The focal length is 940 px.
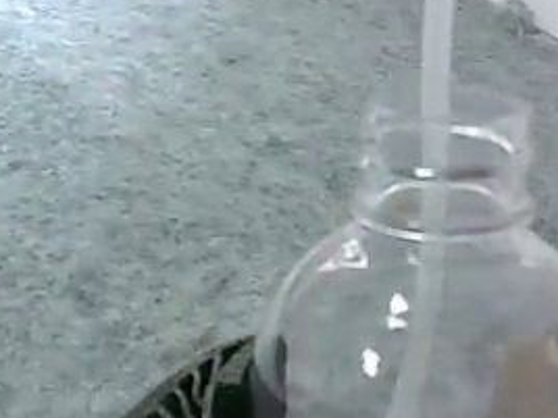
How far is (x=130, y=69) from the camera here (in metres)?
0.488

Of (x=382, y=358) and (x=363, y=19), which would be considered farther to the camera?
(x=363, y=19)

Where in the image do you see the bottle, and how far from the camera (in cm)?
[429, 387], 11.0 cm

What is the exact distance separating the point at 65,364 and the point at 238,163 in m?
0.141

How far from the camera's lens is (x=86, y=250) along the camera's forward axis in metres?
0.364

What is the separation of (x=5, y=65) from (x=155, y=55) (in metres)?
0.073

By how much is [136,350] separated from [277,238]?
8.4 cm

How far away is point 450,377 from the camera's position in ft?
0.359

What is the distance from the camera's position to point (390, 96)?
1.650ft

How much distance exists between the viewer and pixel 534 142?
1.590 ft

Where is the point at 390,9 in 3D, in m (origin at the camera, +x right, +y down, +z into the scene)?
(0.072, -0.131, 0.605)

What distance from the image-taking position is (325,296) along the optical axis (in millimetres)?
117

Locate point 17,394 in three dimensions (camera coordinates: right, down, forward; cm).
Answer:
(-7.7, 5.5, 30.2)

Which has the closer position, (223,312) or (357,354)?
(357,354)

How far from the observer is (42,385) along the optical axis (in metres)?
0.306

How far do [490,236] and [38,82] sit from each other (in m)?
0.387

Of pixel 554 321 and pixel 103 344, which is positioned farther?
pixel 103 344

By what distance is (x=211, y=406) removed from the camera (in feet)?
0.384
